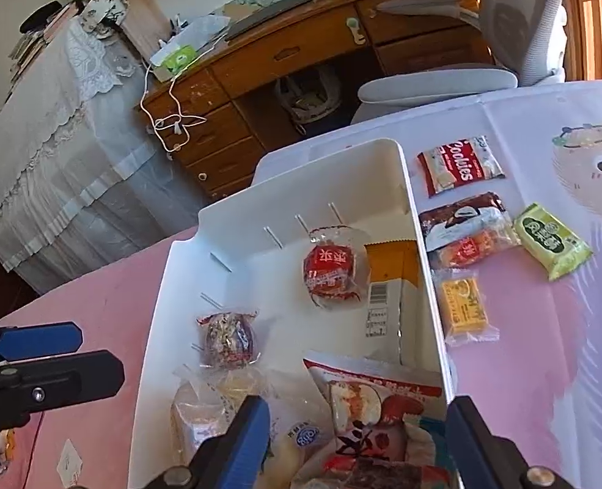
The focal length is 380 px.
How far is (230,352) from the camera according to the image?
334mm

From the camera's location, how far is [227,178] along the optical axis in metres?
1.467

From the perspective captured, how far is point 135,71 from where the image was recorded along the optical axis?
1310 mm

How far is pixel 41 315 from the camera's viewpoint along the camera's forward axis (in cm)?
108.2

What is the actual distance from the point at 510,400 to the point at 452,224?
16.1cm

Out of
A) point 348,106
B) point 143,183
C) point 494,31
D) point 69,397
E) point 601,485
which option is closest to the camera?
point 69,397

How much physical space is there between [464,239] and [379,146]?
0.110 metres

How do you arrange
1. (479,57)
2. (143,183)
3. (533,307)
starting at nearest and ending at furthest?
1. (533,307)
2. (479,57)
3. (143,183)

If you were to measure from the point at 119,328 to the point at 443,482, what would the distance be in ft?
2.452

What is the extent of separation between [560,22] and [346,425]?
0.661 metres

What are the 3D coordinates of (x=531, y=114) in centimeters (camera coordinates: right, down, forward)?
(27.0, -17.2, 37.6)

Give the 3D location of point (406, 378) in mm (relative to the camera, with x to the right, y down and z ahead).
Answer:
(68, 87, 225)

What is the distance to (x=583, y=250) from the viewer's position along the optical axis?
0.239 m

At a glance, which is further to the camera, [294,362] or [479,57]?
[479,57]

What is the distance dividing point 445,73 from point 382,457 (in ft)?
1.656

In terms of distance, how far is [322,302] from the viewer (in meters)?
0.347

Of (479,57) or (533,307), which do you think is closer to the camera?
(533,307)

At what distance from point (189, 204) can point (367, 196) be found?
1336mm

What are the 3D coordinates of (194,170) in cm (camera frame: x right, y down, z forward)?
(-42.8, -30.2, 143.4)

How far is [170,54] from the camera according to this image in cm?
114.5

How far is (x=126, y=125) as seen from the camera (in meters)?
1.306

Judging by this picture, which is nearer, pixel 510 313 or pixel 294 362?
pixel 510 313

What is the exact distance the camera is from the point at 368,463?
18.2 centimetres
